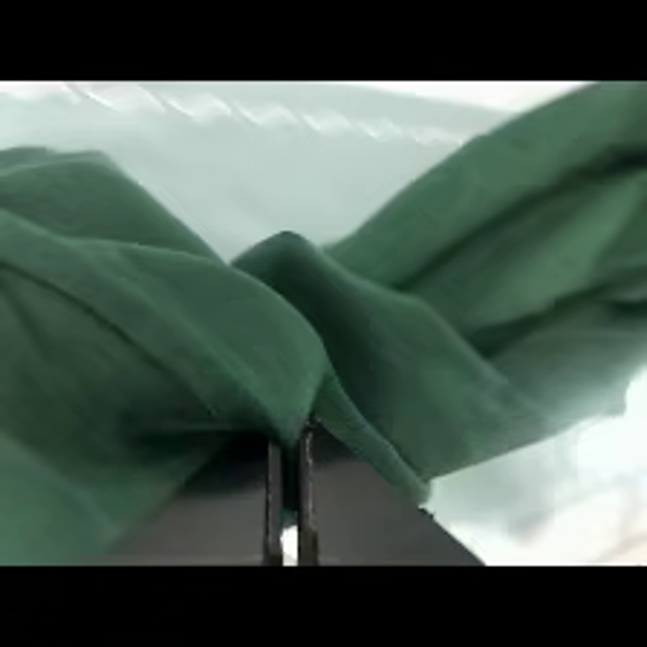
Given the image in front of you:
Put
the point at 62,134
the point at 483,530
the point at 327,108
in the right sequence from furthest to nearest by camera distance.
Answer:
the point at 483,530 > the point at 327,108 > the point at 62,134

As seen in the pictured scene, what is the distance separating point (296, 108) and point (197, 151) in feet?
0.191

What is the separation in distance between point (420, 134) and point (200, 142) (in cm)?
13.6

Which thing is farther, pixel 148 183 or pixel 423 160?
pixel 423 160

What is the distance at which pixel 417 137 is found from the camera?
0.372 meters

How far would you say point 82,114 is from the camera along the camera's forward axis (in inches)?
10.22

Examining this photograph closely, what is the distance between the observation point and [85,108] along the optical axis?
0.854 ft

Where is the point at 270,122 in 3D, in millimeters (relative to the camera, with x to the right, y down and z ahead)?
(-14, -96, 312)

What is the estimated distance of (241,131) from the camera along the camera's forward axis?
0.996ft

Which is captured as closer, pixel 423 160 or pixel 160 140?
pixel 160 140

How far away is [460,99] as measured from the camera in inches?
15.39

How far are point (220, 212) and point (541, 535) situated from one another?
0.337 metres

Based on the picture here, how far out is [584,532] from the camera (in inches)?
20.52

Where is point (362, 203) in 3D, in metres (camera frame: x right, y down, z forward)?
(0.031, -0.066, 0.350)

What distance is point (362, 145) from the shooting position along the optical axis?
348 millimetres

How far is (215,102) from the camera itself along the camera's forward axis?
294 mm

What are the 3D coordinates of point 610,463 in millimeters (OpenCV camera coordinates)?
(241, 100, 540)

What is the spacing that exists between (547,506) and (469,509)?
8.9 centimetres

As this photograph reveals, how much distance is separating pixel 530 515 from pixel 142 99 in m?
0.369

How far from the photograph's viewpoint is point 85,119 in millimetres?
261

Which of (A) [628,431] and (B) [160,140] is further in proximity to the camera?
(A) [628,431]

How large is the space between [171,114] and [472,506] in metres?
0.297

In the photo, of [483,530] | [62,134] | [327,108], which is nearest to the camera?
[62,134]
